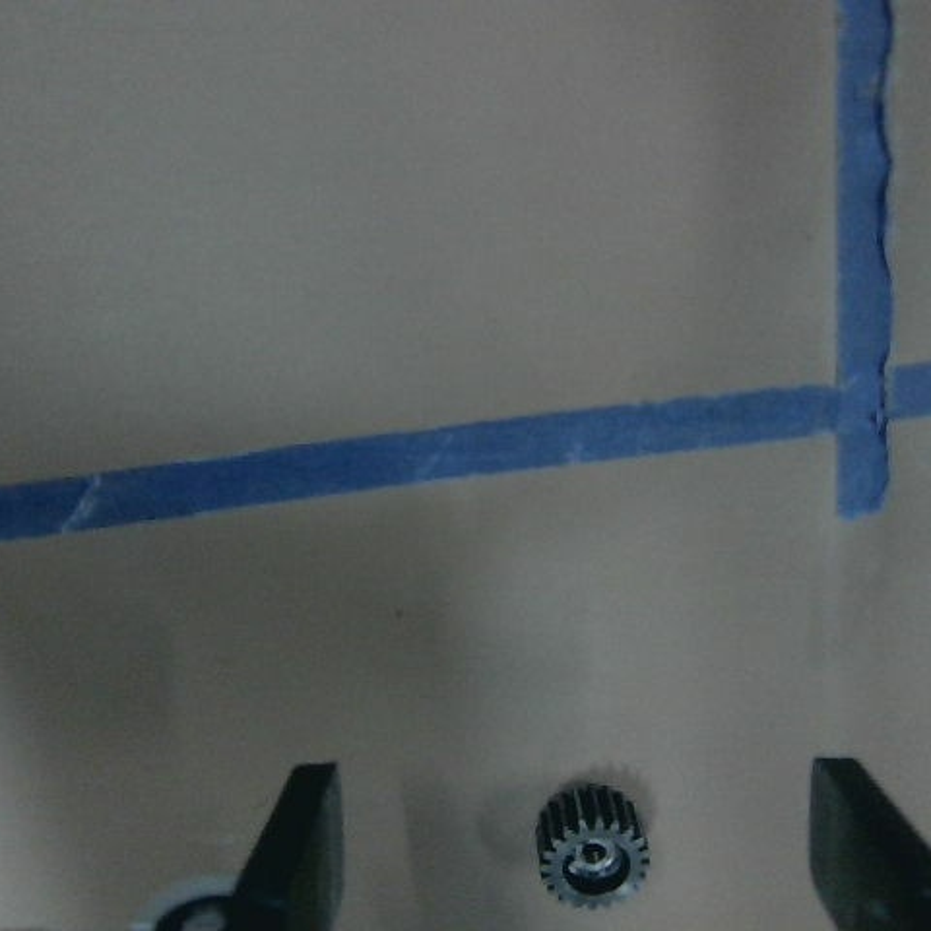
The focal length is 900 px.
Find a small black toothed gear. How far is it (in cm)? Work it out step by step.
Pixel: (588, 833)
Edge pixels: (537, 853), (645, 838)
Size in the image = sqrt((645 - 537)^2 + (853 - 838)^2) = 109 px
Real size ≈ 2.1 cm
Distance from the camera = focal length * real size / size in the image = 900 * 2.1 / 109 = 17.3 cm
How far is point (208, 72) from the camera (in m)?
0.140
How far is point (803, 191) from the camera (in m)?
0.151
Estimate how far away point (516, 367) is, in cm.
15.6
